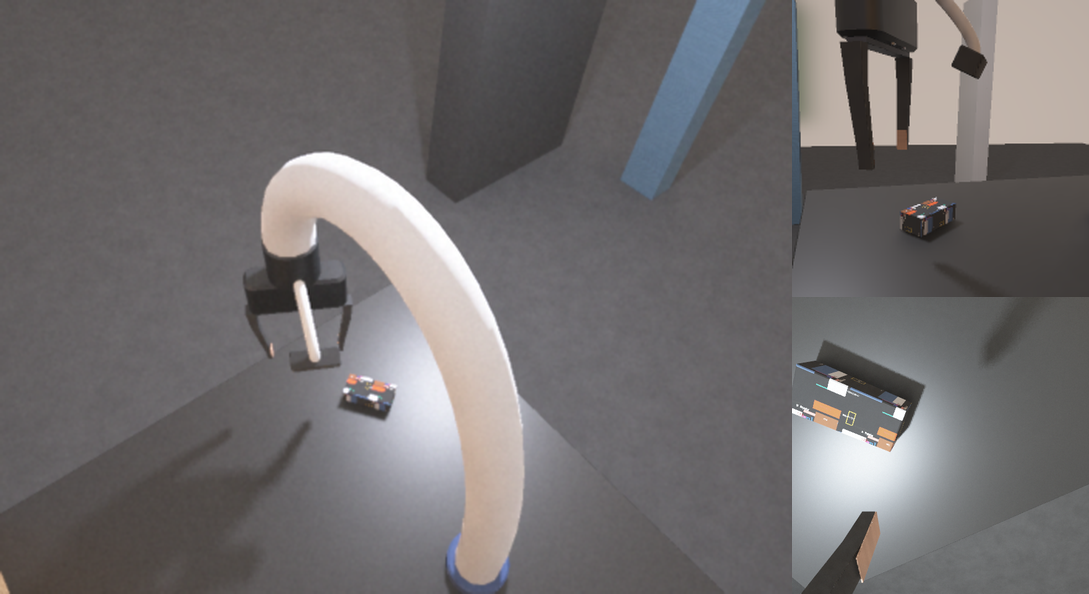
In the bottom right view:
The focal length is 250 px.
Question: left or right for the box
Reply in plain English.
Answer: It's left for the box.

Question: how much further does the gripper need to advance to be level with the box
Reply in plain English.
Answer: About 3.6 inches, forward only.

